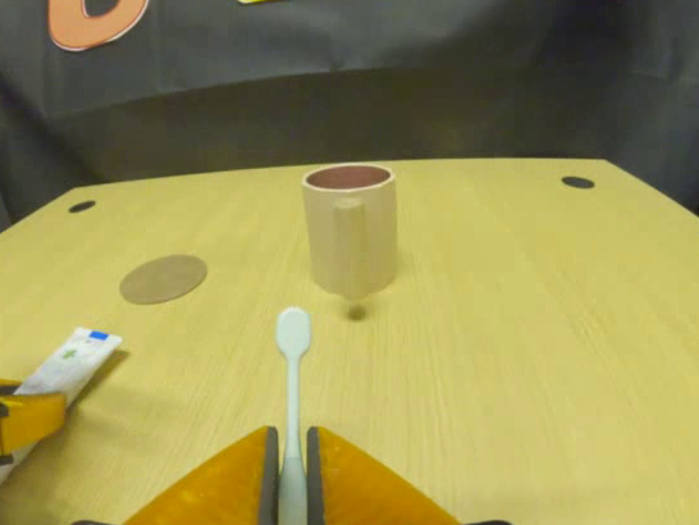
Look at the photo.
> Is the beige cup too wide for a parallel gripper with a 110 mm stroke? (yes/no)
no
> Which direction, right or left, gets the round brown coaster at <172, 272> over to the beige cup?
right
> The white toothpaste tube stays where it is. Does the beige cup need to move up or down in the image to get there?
down
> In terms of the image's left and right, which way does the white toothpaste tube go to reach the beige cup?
right
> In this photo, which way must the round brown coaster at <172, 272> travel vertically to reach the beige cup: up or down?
up
